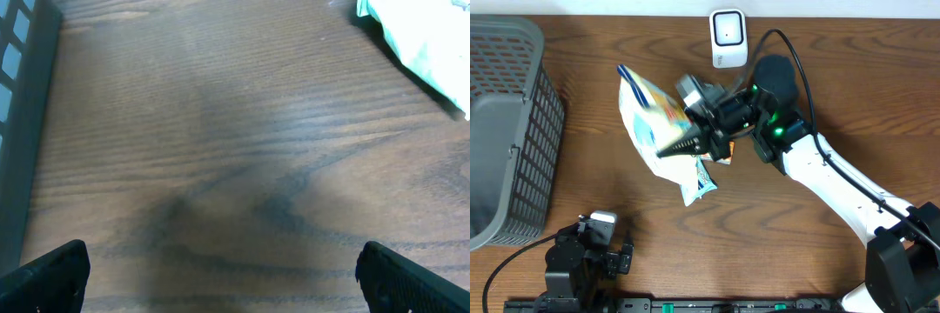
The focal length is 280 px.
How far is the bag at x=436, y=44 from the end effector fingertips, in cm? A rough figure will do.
Estimated at 20 centimeters.
